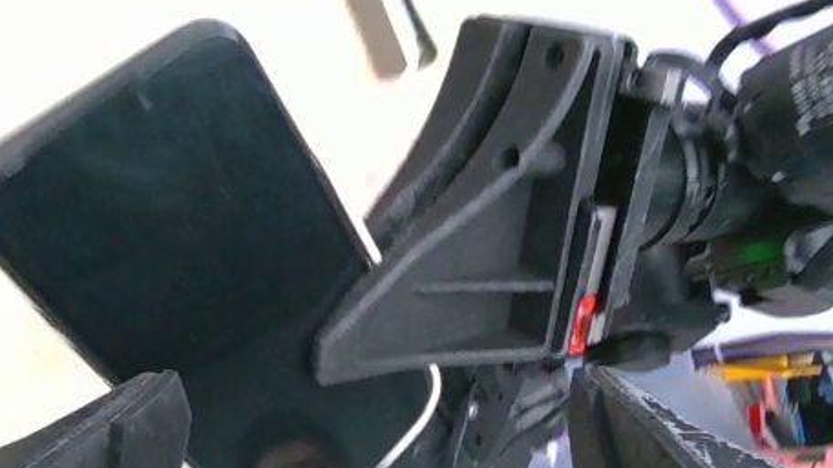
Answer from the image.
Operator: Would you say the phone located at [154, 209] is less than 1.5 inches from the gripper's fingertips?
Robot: no
